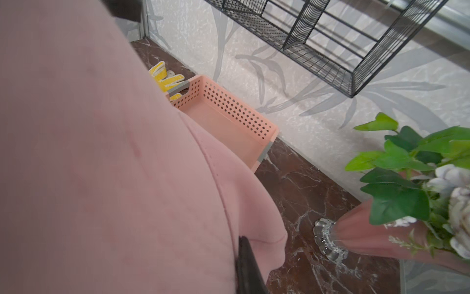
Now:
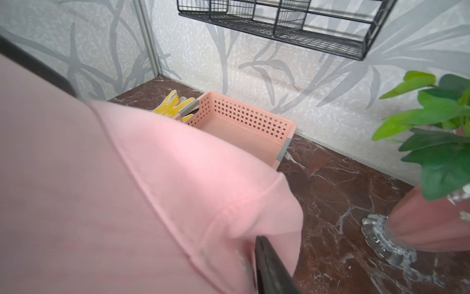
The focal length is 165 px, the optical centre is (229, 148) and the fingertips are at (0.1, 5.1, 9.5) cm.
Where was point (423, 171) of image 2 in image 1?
[374, 201]
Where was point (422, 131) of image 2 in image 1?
[379, 168]
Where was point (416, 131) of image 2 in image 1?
[375, 168]
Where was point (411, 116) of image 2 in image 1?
[375, 157]
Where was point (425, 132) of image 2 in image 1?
[380, 169]
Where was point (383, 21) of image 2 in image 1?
[377, 71]
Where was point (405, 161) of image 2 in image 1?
[362, 190]
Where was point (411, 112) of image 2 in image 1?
[376, 152]
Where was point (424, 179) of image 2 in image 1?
[373, 207]
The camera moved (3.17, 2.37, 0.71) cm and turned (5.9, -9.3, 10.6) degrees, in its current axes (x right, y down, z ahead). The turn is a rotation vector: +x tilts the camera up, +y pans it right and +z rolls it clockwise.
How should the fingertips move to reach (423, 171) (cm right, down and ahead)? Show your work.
Match in image 1: (374, 201)
Lens distortion: small, but non-square pixels can throw off triangulation
Depth by eye ≈ 16.4 cm
Right of the camera ≈ 19.3 cm
Down from the camera ≈ 2.1 cm
Offset = (right, down, depth) - fingertips = (19.3, 2.1, 16.4) - (0.1, 5.1, 9.5) = (19.2, -3.0, 6.9) cm
Between the fingers? no
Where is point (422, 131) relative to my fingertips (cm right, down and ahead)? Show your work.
Match in image 1: (379, 168)
Lens distortion: small, but non-square pixels can throw off triangulation
Depth by eye ≈ 18.5 cm
Right of the camera = (x - centre x) × depth / focal length = (422 - 229) × 18.5 / 165 = 21.6 cm
Down from the camera = (y - centre y) × depth / focal length = (131 - 148) × 18.5 / 165 = -1.9 cm
Offset = (right, down, depth) - fingertips = (21.6, -1.9, 18.5) - (0.1, 5.1, 9.5) = (21.5, -7.0, 9.0) cm
Between the fingers? no
